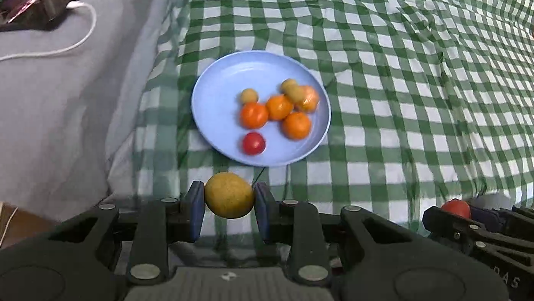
sensor-to-checked cloth seen at (x=392, y=36) distance - 52.0 centimetres
the orange seen at (x=279, y=107) width, estimated - 3.7 centimetres
the round yellow fruit seen at (x=229, y=195)/the orange seen at (x=279, y=107) farther from lens - the orange
the blue plate seen at (x=218, y=82) depth - 42.9 centimetres
